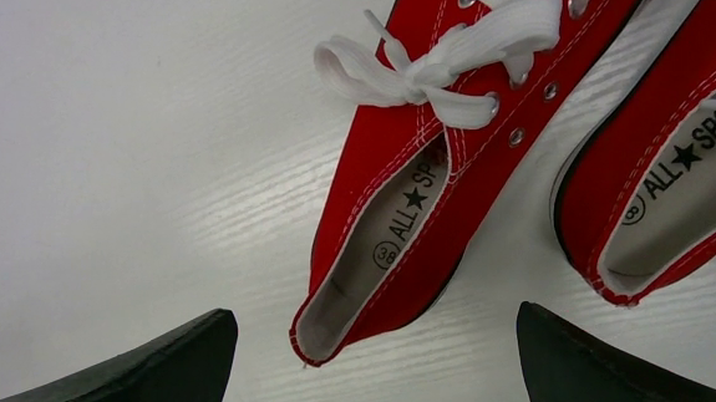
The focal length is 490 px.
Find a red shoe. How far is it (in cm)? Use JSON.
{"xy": [457, 113], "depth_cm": 14.2}
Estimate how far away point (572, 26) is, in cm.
15.5
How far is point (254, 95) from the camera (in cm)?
24.2
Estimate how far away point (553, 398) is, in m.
0.117
